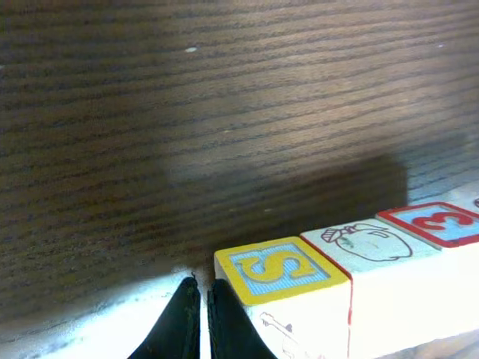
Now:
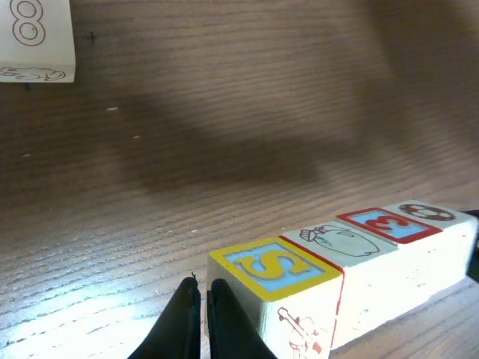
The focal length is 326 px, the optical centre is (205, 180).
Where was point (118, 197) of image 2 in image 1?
[156, 152]
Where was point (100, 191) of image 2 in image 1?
[127, 140]
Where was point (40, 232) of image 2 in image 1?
[26, 205]
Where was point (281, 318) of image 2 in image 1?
moved
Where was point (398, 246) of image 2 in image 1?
moved
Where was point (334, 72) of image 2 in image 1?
out of view
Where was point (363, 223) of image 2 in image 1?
moved
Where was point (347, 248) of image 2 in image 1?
moved
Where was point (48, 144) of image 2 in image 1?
[37, 50]
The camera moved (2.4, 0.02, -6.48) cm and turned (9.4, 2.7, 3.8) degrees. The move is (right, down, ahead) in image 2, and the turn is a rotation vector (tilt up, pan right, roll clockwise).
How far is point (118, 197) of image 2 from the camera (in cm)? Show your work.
Same point in image 1: (156, 152)
Lens distortion: small
Corrected for the turn = (156, 152) rotated by (-9.4, -2.7, -3.8) degrees = (140, 209)
Shift in x = 140 - 118 = 22 px
Pixels from centre = 140 - 205 = -65 px
Depth = (focal length × move right - pixels from centre × move ahead) / shift = (326 × 2.4 - (-65) × (-6.48)) / 22 = (782.4 - 421.2) / 22 = 361.2 / 22 = 16.4 cm
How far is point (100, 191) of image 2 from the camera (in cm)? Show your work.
Same point in image 1: (127, 140)
Lens distortion: small
Corrected for the turn = (127, 140) rotated by (-9.4, -2.7, -3.8) degrees = (110, 199)
Shift in x = 110 - 100 = 10 px
Pixels from centre = 110 - 205 = -95 px
Depth = (focal length × move right - pixels from centre × move ahead) / shift = (326 × 2.4 - (-95) × (-6.48)) / 10 = (782.4 - 615.6) / 10 = 166.8 / 10 = 16.7 cm
